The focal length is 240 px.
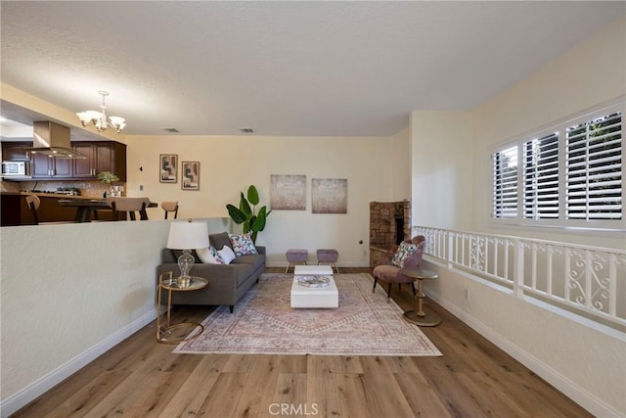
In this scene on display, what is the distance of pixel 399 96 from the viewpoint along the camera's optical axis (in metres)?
3.40

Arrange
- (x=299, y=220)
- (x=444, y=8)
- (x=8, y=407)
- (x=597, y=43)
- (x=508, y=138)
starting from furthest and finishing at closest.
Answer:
1. (x=299, y=220)
2. (x=508, y=138)
3. (x=597, y=43)
4. (x=444, y=8)
5. (x=8, y=407)

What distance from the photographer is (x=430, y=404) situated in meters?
1.55

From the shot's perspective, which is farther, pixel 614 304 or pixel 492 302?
pixel 492 302

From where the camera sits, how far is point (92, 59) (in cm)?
257

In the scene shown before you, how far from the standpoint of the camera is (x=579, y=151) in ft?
8.04

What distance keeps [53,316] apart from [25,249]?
524mm

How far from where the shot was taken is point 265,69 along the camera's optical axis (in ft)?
9.01

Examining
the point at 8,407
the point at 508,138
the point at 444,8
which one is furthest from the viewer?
the point at 508,138

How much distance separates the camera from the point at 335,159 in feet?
17.6

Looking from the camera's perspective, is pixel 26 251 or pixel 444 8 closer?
pixel 26 251

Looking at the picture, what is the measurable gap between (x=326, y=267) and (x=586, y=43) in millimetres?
3892

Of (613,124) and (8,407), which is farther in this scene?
(613,124)

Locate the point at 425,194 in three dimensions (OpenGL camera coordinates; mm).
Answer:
(1901, 247, -3959)

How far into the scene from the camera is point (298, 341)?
2.28 m

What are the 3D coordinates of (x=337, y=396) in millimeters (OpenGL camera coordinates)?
(170, -1283, -1606)

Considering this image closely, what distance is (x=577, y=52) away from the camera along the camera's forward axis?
7.88ft

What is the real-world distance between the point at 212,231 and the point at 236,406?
3294 mm

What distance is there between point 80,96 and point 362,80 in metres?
4.05

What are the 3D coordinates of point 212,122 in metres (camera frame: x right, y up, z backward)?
(-1.92, 1.65, -4.52)

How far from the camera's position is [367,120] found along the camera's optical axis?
14.2 ft

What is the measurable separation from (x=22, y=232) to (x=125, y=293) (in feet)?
3.50

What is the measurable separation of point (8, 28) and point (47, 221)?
295 cm
